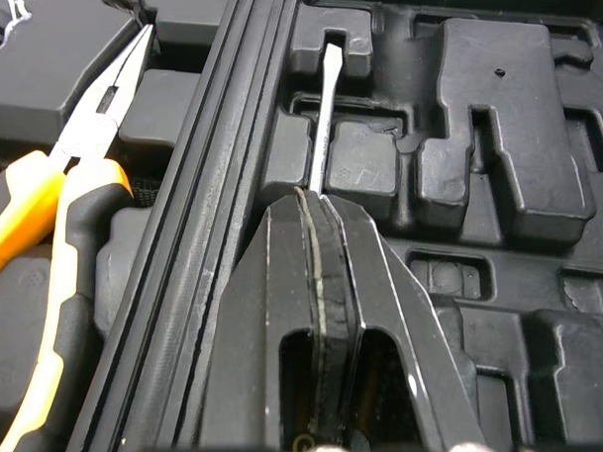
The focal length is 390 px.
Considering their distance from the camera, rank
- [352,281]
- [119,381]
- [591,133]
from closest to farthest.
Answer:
[352,281] < [119,381] < [591,133]

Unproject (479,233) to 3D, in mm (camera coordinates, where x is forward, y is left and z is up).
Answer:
(118, -55, -2)

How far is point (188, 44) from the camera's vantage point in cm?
14.4

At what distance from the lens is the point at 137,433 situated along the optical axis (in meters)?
0.08

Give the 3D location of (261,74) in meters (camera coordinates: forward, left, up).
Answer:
(0.128, 0.013, 0.050)

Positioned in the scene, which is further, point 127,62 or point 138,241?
point 127,62

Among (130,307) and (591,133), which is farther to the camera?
(591,133)

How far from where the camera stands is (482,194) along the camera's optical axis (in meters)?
0.12

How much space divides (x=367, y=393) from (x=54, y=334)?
0.247ft

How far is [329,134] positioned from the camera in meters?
0.13

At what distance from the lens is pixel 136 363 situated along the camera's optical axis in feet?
0.28

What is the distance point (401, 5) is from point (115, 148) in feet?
0.48

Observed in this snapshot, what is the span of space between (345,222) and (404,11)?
0.15 meters

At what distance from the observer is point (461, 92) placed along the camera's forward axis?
131mm

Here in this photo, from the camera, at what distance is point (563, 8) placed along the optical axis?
0.17 m

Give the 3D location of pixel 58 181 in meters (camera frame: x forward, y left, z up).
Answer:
(0.113, 0.071, 0.013)

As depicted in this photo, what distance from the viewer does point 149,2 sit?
14.8 centimetres

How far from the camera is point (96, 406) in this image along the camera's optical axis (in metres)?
0.08

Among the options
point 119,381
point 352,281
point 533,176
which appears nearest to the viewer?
point 352,281

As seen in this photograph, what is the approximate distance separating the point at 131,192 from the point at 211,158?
0.091 ft

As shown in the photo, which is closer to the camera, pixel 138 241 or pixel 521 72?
pixel 138 241

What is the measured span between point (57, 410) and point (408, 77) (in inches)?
6.03

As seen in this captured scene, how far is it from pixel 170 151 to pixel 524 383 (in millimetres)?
119
